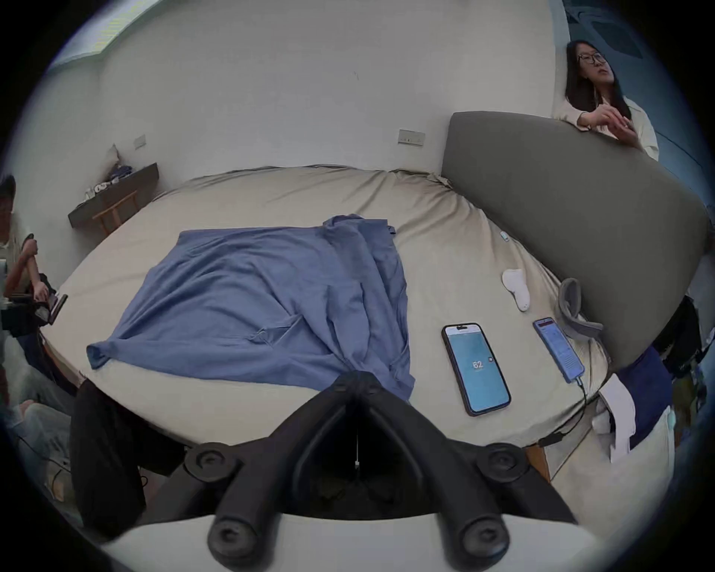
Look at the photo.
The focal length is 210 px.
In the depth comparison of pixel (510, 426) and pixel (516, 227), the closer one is pixel (510, 426).
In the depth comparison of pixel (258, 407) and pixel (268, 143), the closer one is pixel (258, 407).
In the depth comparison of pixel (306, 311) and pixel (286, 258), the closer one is pixel (306, 311).
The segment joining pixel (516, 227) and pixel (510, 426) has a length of 73 cm.
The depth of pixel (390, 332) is 32 cm.
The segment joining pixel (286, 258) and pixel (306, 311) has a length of 18 cm.
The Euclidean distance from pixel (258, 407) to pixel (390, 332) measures 22 cm.
